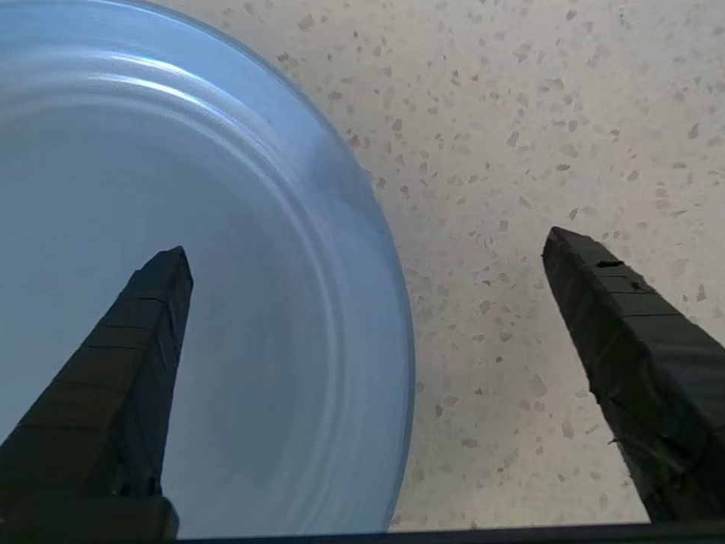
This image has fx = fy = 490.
camera depth of the speckled table @ (602, 114) = 151 millimetres
lens-to-point at (309, 439) distance = 135 millimetres
depth to the point at (457, 176) = 148 millimetres
distance from camera to the point at (574, 241) = 114 millimetres
camera distance difference the point at (266, 409) vs the point at (23, 522) = 83 millimetres
camera depth of the light-blue plate @ (72, 264) = 141 millimetres
